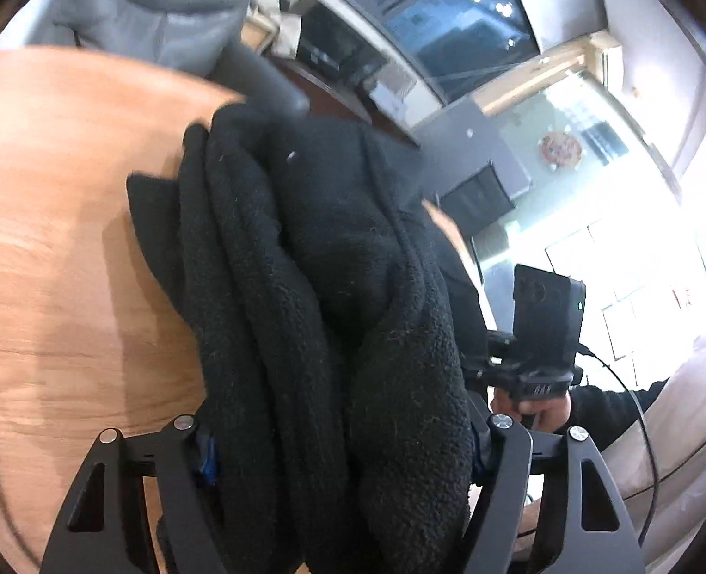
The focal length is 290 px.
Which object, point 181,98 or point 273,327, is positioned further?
point 181,98

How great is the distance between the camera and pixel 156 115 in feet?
0.67

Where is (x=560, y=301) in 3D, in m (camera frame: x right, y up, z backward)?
(0.146, -0.009, -0.163)

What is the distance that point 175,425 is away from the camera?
69 mm

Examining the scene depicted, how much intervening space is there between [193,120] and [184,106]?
0.03 meters

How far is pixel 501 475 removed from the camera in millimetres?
50

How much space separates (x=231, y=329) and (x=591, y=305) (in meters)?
2.50

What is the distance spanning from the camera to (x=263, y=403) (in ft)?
0.27

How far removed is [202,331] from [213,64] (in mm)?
978

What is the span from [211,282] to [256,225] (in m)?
0.03

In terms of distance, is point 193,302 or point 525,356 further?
point 525,356

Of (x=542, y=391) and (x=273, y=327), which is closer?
(x=273, y=327)

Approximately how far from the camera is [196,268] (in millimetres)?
101

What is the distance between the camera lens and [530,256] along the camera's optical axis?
6.584ft

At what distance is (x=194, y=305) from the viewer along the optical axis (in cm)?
9.4

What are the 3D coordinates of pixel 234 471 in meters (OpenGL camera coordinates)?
(-0.034, -0.053, -0.065)

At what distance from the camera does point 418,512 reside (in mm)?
51
